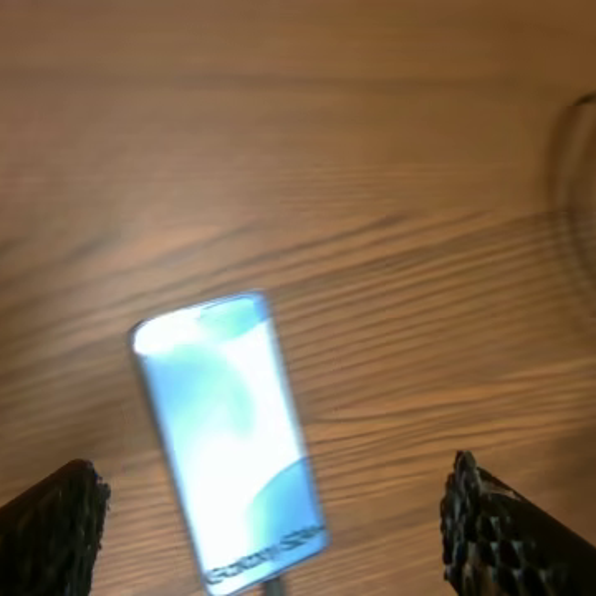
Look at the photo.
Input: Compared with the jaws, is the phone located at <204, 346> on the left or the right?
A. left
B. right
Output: A. left
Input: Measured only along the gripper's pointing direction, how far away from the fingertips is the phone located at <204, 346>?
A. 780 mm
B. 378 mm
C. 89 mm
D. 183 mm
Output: D. 183 mm
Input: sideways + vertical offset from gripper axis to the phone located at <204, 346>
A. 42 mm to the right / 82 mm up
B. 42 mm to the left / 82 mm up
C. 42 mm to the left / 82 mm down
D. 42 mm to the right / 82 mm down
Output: C. 42 mm to the left / 82 mm down
